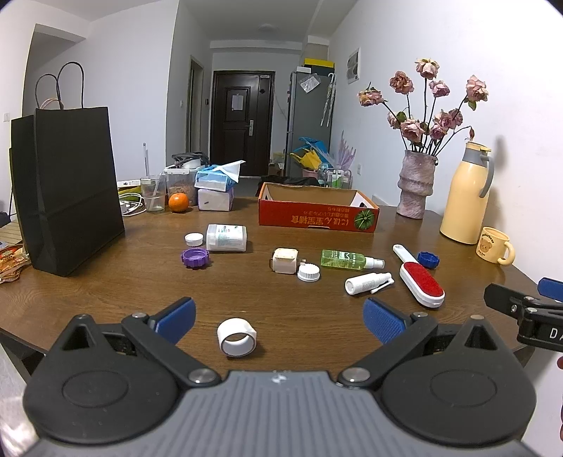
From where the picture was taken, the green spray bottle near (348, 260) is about 495mm away.
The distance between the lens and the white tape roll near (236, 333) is 279mm.
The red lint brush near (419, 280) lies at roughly 423mm from the camera.
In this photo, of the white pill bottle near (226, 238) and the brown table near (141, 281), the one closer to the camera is the brown table.
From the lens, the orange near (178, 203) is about 741mm away.
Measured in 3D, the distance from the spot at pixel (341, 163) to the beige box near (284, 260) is 2464mm.
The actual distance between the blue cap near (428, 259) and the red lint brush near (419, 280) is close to 154mm.
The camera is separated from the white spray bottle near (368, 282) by 427mm.
